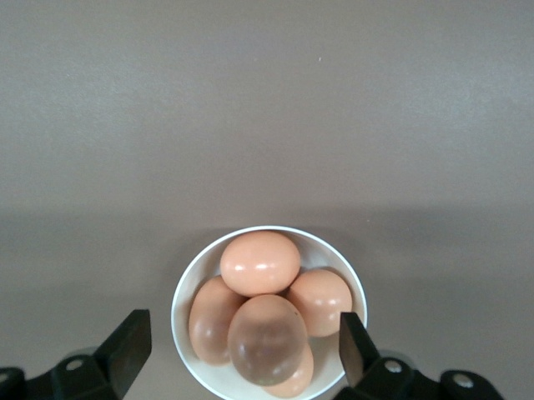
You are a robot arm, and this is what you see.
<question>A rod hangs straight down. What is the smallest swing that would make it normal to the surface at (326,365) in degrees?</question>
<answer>44 degrees</answer>
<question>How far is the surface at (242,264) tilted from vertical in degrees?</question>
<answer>80 degrees</answer>
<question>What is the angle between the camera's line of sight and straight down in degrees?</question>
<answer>7 degrees</answer>
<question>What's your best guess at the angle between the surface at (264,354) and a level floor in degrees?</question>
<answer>18 degrees</answer>
